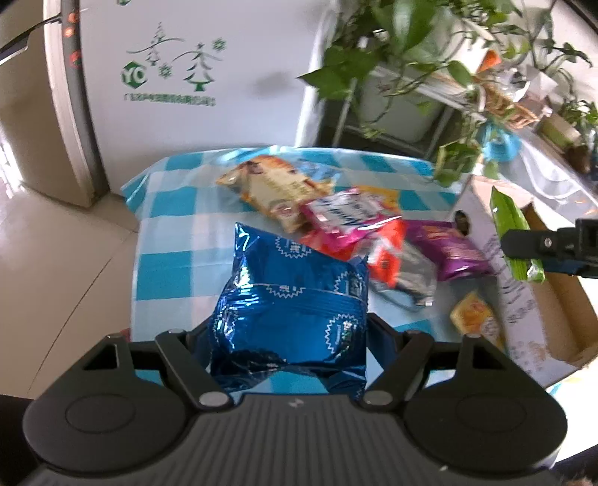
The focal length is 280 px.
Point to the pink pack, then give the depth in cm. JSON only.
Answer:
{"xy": [347, 217], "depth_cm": 25.8}

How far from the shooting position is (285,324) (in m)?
0.107

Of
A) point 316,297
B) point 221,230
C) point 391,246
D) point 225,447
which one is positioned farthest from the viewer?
point 221,230

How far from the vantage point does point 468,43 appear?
0.259 meters

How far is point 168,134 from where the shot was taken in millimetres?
476

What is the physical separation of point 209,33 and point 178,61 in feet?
0.261

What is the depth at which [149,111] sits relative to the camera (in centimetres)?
44.3

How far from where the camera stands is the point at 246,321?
108 millimetres

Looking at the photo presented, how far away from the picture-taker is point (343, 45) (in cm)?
39.5

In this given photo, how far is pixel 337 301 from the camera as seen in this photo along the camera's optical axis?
115 millimetres

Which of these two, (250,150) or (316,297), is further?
(250,150)

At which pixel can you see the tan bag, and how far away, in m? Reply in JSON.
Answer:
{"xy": [272, 186], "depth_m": 0.287}

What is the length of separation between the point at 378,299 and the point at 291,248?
166 mm

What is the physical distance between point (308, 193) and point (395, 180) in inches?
8.89

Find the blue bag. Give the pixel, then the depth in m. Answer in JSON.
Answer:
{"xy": [289, 299], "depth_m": 0.113}

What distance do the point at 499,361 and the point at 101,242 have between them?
30.08 inches

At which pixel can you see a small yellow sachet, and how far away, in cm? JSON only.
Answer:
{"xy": [475, 318], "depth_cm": 24.7}

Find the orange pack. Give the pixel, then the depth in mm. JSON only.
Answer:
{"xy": [381, 254], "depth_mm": 243}

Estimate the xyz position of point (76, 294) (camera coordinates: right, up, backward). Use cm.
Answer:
(-50.4, -9.8, -48.7)

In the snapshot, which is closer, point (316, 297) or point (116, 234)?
point (316, 297)

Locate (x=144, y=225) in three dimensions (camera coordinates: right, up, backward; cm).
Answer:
(-17.1, 2.8, -28.1)

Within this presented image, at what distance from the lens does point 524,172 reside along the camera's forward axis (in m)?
0.445
